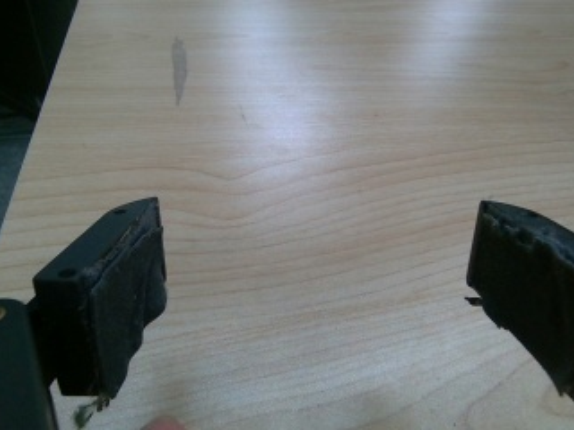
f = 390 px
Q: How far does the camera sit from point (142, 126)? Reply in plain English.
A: The range from the camera to point (142, 126) is 19.8 centimeters.
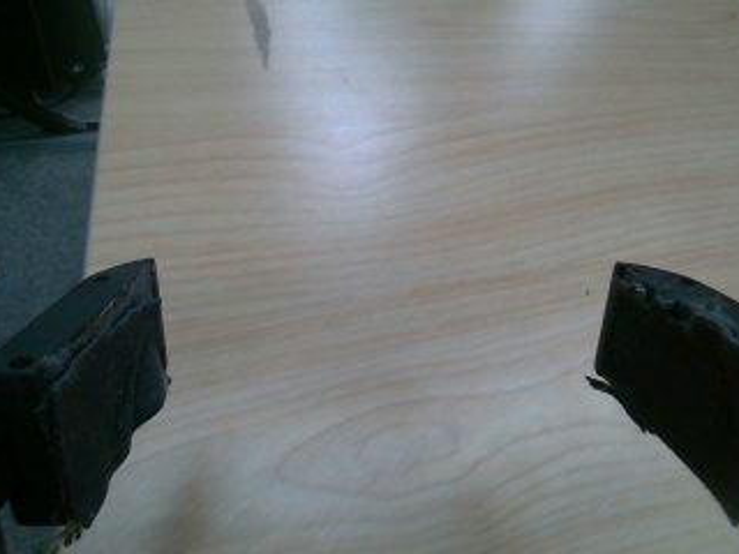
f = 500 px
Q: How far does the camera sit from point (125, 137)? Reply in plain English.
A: The range from the camera to point (125, 137) is 18.4 centimeters.
